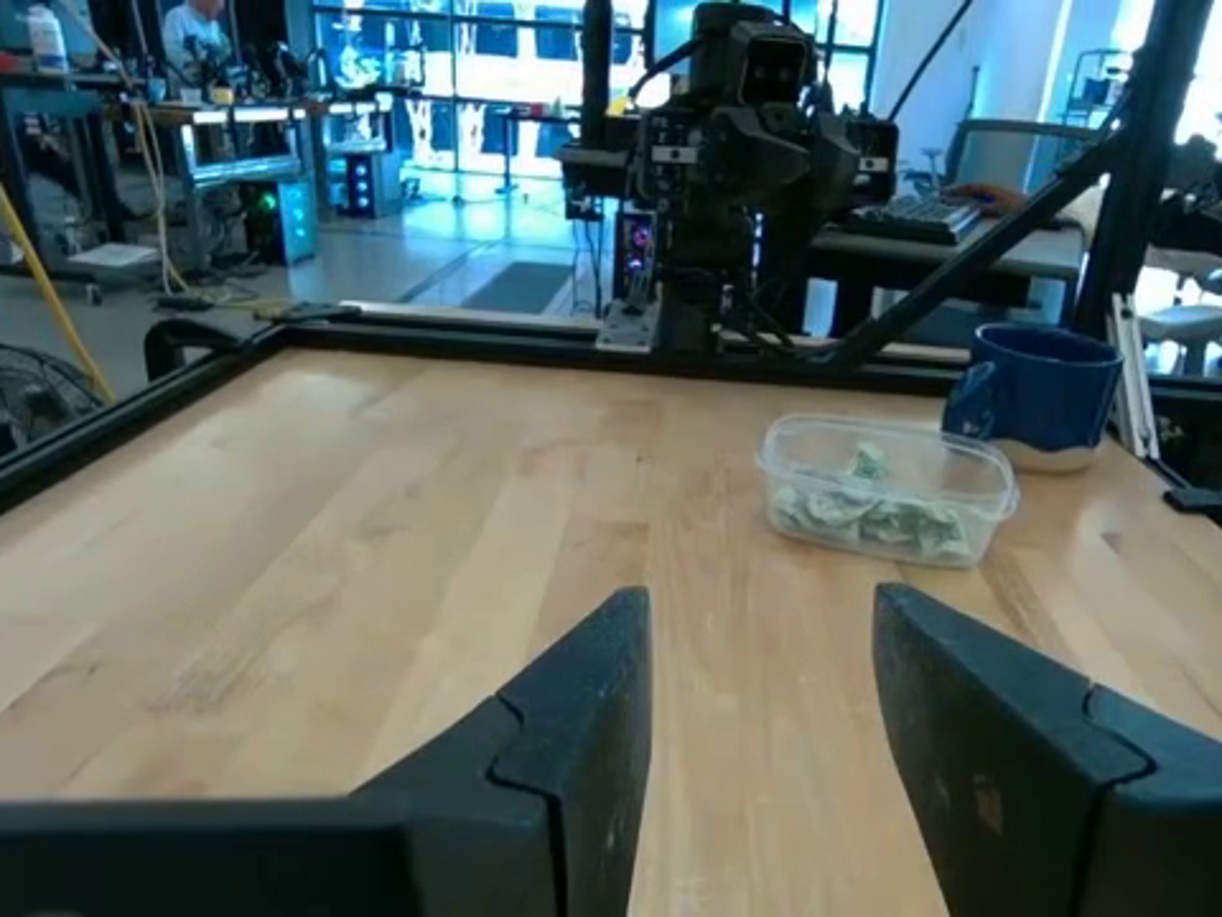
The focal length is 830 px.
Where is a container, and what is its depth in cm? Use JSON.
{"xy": [897, 492], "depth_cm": 46.5}
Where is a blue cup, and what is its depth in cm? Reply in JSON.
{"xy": [1034, 396], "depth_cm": 55.5}
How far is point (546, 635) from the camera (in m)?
0.376
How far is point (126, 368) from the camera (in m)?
3.074
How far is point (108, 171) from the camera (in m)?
4.168
